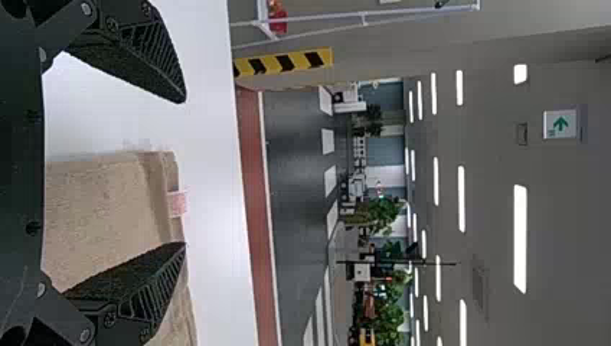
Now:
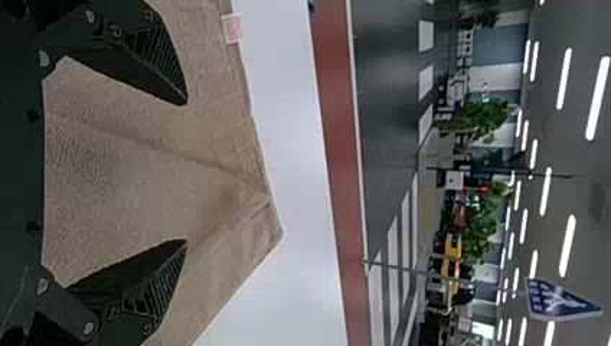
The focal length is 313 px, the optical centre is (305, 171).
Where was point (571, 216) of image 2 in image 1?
[461, 301]
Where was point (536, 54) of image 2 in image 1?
[413, 159]
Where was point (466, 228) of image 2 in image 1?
[377, 320]
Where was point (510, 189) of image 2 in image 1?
[410, 276]
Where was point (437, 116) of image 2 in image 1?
[342, 210]
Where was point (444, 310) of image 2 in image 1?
out of view
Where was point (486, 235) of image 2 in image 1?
[395, 326]
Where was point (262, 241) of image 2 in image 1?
out of view
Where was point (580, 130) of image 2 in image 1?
[454, 223]
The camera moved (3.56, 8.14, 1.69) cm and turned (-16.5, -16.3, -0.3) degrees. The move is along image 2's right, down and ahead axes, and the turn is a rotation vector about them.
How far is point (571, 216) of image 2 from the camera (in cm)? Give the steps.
Same point in image 1: (461, 301)
Lens distortion: small
With the camera's turn undone = (461, 301) rotated by (16.5, 16.3, 0.3) degrees = (574, 220)
Parallax in y = 220 - 216 = 4 px, too small to triangulate
Depth by eye ≈ 553.2 cm
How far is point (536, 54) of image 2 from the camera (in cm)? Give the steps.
Same point in image 1: (413, 159)
Lens distortion: small
With the camera's turn undone = (413, 159) rotated by (16.5, 16.3, 0.3) degrees = (539, 55)
Parallax in x = 539 - 536 = 3 px, too small to triangulate
Depth by eye ≈ 991.4 cm
